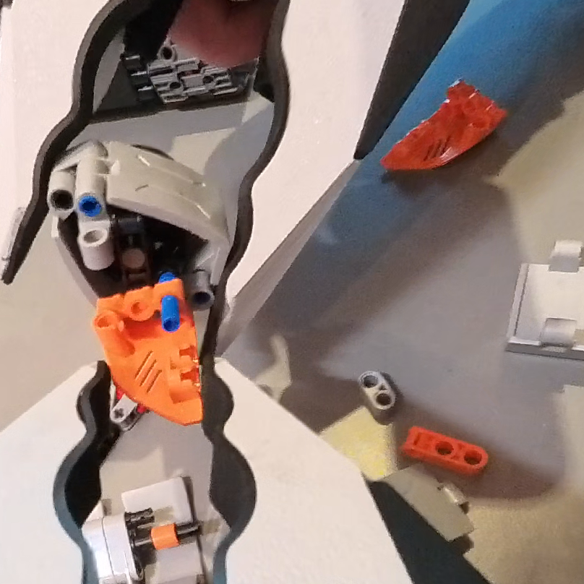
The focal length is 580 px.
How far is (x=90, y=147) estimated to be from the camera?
0.15 meters

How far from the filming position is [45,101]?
0.474ft

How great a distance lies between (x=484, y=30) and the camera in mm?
306

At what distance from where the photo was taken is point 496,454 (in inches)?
7.55

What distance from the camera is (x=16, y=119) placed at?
144 mm

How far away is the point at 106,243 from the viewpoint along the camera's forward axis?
140 mm

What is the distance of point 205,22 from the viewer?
193mm

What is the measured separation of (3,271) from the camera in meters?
0.15

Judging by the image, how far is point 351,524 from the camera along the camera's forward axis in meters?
0.08
